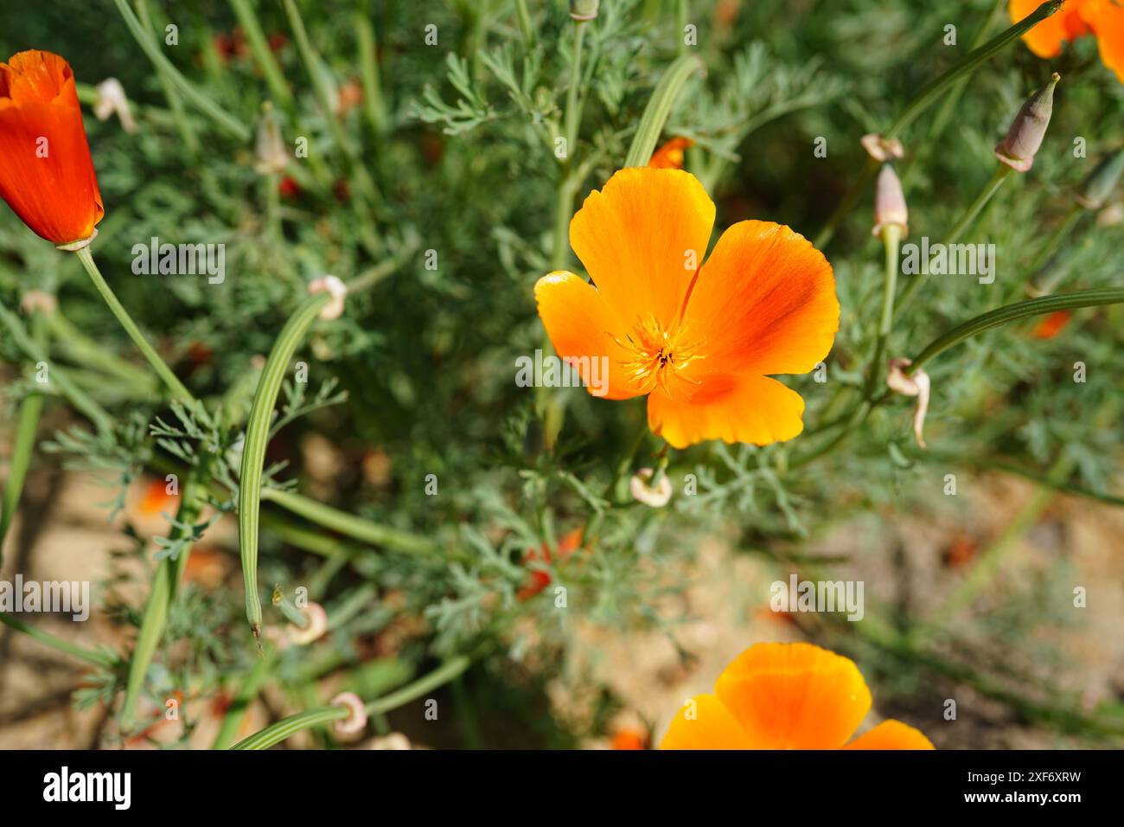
| width (the orange flower petal seen at x=644, y=240) | 2.9 cm |
| the orange flower petal seen at x=644, y=240 range from camera | 24.5 cm |
